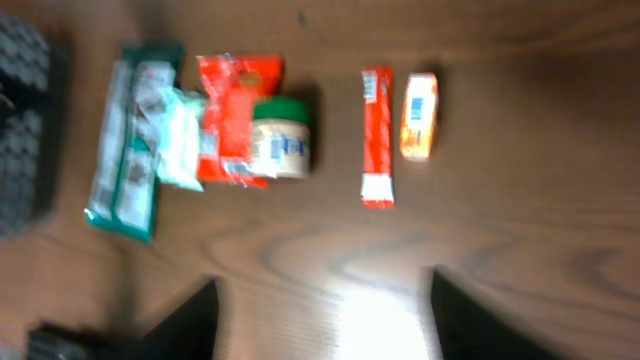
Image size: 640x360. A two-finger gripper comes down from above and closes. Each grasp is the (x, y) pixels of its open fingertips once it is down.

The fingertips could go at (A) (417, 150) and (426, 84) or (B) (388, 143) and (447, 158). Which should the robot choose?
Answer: B

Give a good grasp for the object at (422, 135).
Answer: [[396, 121], [447, 123]]

